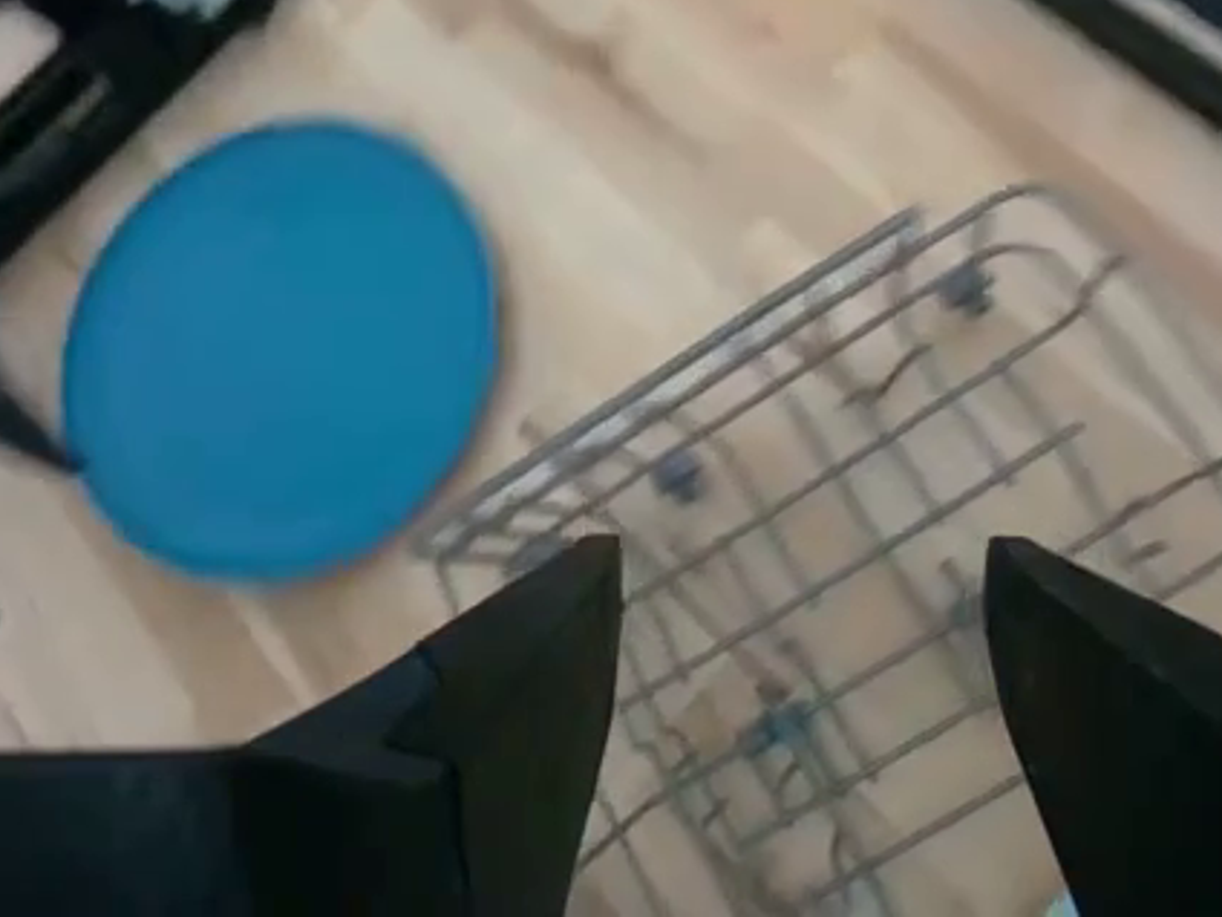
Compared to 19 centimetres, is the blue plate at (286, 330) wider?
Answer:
yes
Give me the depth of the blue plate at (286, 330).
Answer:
20.4 inches
